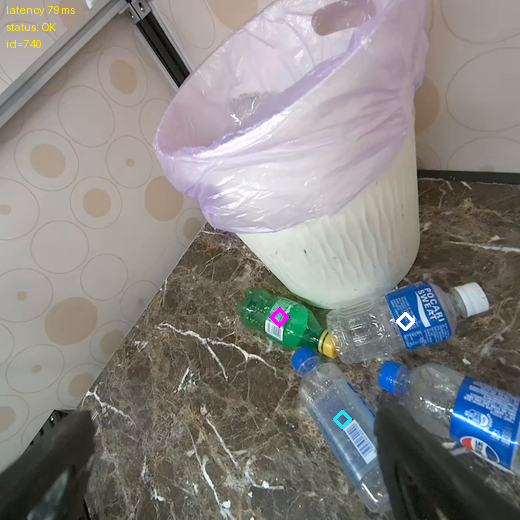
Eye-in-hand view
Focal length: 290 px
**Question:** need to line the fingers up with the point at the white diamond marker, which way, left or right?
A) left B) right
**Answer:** B

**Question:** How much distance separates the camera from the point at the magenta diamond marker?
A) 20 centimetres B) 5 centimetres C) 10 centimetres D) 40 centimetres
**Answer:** D

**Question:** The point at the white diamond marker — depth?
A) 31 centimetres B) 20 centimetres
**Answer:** A

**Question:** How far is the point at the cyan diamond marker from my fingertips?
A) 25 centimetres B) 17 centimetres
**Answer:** A

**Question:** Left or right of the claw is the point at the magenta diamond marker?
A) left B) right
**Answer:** B

